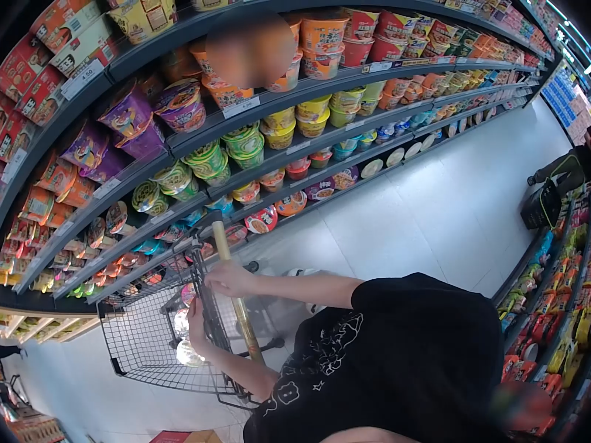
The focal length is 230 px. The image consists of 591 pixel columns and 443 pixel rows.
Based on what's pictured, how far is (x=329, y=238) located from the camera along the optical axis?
1.502 meters

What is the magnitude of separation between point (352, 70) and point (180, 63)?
53.1 cm

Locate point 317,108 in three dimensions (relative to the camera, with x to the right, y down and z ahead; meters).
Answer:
(0.079, -0.391, 0.715)

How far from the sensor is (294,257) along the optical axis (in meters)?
1.442

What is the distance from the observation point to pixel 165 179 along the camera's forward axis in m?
0.620

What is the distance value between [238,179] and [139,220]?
0.438 m

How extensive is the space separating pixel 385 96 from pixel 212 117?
75.6 centimetres

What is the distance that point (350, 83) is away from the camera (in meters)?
0.648

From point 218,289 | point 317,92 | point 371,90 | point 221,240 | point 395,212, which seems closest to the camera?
point 218,289

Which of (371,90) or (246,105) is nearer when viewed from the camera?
(246,105)

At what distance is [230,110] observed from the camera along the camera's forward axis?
1.705 feet

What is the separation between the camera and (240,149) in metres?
0.699

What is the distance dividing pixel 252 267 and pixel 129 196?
2.664 ft

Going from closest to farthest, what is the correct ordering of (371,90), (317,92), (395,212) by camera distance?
(317,92), (371,90), (395,212)

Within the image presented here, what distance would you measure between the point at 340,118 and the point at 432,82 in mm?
569

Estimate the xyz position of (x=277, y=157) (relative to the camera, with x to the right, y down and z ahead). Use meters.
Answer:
(-0.065, -0.240, 0.829)

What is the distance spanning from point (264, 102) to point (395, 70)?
0.501 meters

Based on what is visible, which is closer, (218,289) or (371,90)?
(218,289)

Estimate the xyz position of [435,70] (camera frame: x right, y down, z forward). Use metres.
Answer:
(0.636, -0.687, 0.709)

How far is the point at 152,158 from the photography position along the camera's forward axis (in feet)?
1.690

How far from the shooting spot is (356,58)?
0.571m

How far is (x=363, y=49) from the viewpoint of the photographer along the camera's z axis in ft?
1.762
